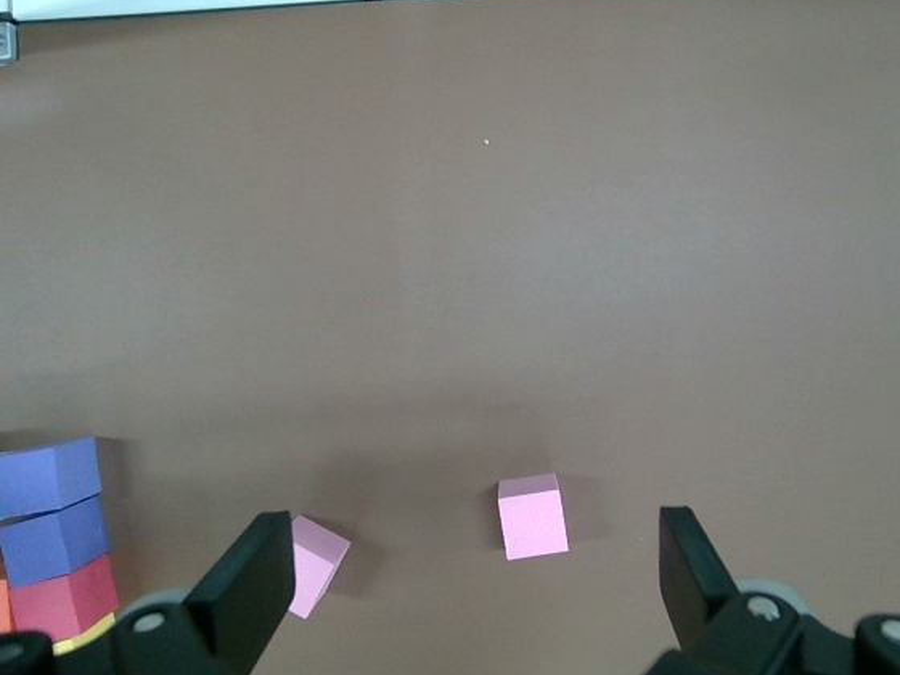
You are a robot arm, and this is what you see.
To bring the purple block located at <531, 500> to the red block located at <66, 605>, is the motion to the right or to the left in the image? left
To be placed on the red block located at <66, 605>, does the purple block located at <531, 500> have to go down or up in the frame? down
Is the purple block located at <531, 500> narrow enough to fit between the fingers when they open to 0.1 m? Answer yes or no. Yes.
